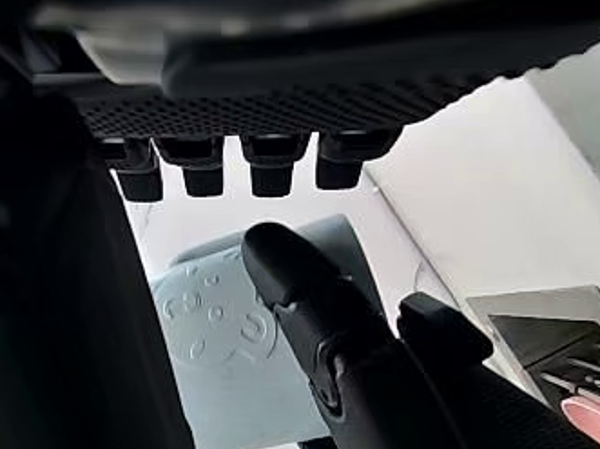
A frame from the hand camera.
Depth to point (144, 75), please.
6.3 cm
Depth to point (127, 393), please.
6.0 cm
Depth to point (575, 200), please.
29.1 cm
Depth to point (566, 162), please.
27.9 cm
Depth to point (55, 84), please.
6.6 cm
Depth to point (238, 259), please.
18.4 cm
